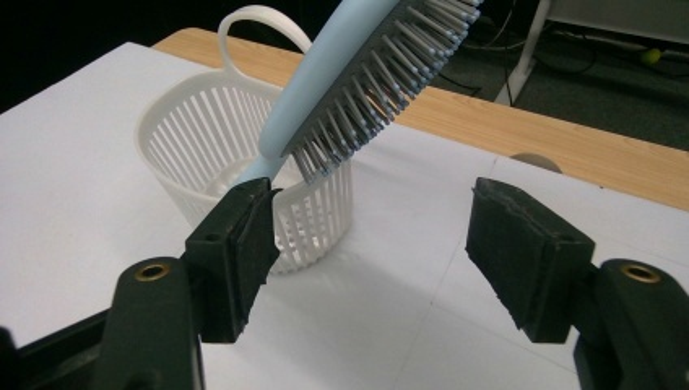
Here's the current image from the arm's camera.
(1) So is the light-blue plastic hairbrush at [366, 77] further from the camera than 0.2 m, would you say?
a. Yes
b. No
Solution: b. No
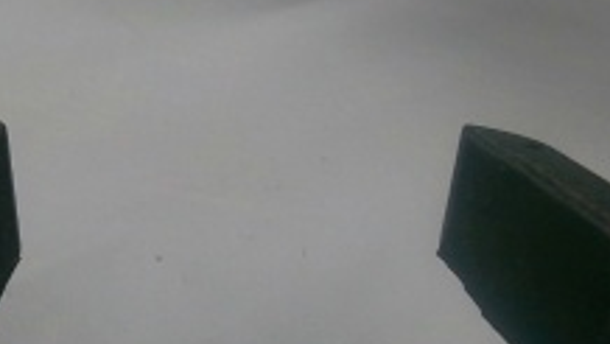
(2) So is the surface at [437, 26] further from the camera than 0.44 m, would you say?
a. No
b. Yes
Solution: a. No
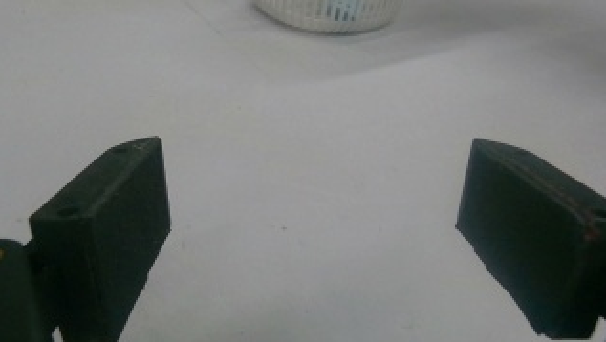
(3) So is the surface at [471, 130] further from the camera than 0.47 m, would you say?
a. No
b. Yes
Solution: a. No
